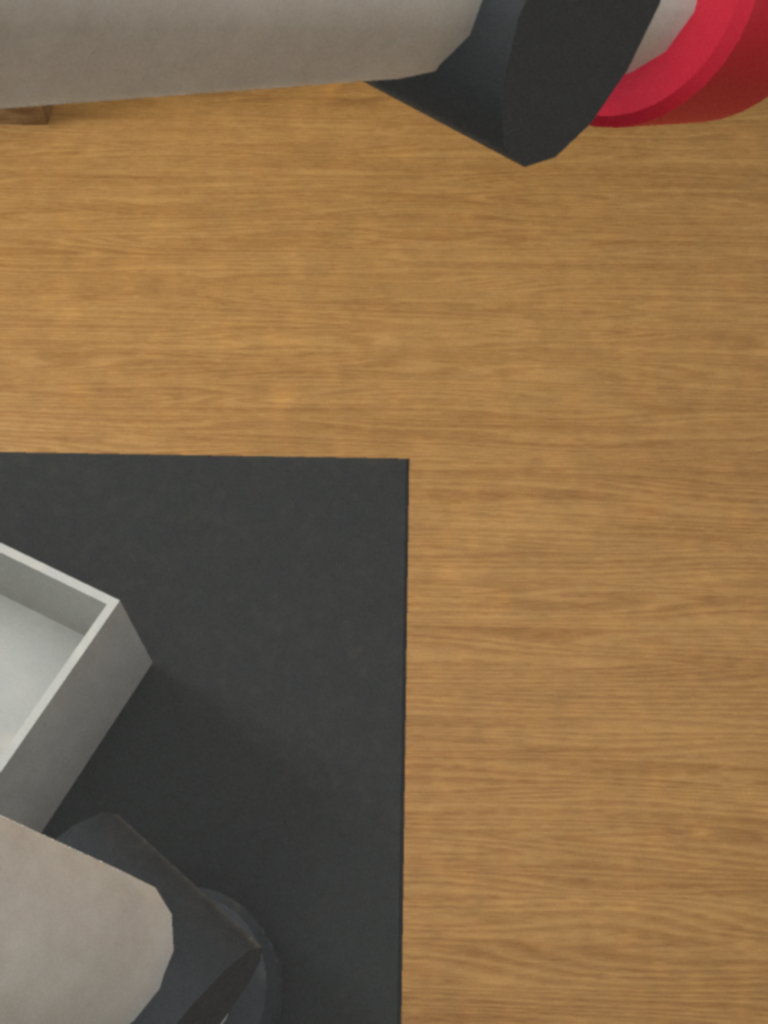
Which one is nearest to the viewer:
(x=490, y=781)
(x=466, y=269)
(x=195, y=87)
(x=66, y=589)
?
(x=195, y=87)

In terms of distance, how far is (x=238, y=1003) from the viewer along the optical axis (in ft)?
1.391

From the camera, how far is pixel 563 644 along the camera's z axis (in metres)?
1.551

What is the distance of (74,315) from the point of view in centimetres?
188.6

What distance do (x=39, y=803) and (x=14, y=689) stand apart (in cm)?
7.2

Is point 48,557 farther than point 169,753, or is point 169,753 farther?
point 48,557

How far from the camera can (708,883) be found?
1376 millimetres

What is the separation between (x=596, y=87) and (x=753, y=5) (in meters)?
0.058

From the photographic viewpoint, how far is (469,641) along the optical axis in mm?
1555

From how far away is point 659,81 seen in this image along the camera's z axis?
26.4 cm

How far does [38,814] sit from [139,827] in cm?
4.7

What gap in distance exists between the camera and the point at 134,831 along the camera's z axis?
0.358 meters

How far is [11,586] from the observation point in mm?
530

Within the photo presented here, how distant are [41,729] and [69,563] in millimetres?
135

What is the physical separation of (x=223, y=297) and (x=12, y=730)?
1482mm

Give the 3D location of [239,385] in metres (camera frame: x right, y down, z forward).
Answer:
(-0.252, -0.221, 1.802)

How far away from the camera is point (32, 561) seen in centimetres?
48.3

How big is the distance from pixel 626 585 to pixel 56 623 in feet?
3.905

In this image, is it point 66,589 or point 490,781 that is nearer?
point 66,589

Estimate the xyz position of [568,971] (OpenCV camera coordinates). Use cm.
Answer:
(23.7, 58.9, 132.3)

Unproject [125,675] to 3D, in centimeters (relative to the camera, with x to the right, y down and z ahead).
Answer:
(-12.8, 8.1, 51.2)

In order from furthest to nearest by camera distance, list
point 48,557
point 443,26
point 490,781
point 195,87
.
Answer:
point 490,781 → point 48,557 → point 443,26 → point 195,87

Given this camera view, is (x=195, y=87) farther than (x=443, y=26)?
No
